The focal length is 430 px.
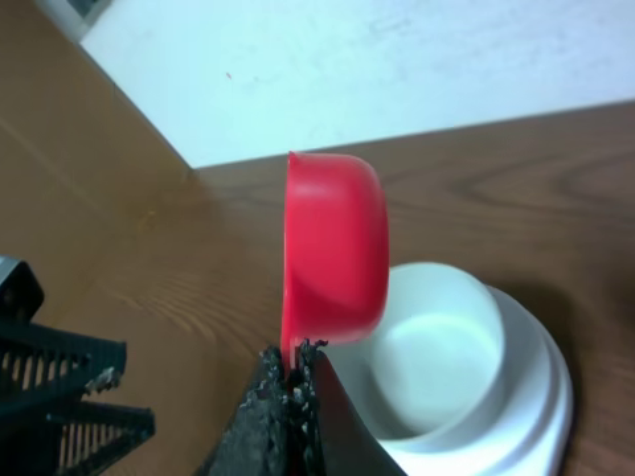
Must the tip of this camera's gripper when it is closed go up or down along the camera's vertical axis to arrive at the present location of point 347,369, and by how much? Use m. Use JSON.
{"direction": "down", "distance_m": 0.057}

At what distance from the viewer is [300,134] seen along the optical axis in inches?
27.40

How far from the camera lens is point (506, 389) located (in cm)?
25.6

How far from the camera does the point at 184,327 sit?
55.8cm

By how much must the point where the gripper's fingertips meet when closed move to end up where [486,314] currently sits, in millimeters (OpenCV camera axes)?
(106, 10, 163)

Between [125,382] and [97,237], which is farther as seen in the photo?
[97,237]

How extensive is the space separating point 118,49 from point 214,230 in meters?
0.403

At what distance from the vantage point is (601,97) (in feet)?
1.420

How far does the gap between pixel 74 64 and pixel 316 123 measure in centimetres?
54.5

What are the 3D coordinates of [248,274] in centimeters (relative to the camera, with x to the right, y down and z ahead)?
(-9.2, 4.8, 56.1)

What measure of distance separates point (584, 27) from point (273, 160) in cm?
49.1

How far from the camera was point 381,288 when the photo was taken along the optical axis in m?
0.105

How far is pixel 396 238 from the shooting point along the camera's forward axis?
1.505 feet

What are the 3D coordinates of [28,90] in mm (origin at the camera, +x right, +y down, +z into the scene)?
(-554, -284, 770)

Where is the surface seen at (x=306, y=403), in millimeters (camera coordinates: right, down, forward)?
(-2, 28, 73)

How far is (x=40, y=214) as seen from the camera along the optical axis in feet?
2.630

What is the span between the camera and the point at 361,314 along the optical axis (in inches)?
4.03

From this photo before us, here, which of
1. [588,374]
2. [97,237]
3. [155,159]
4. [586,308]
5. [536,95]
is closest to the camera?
[588,374]

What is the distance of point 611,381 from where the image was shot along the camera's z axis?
27.0 cm

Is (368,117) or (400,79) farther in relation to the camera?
(368,117)

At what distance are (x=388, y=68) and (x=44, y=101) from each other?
678mm

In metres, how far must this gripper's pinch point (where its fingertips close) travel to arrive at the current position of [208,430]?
0.364

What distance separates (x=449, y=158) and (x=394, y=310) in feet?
0.837

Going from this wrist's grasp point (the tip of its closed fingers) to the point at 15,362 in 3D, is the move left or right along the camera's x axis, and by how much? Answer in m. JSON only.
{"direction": "left", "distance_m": 0.132}

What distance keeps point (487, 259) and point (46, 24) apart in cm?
89.1

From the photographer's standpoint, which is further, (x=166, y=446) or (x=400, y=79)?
(x=400, y=79)

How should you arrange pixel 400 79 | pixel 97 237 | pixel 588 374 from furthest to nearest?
1. pixel 97 237
2. pixel 400 79
3. pixel 588 374
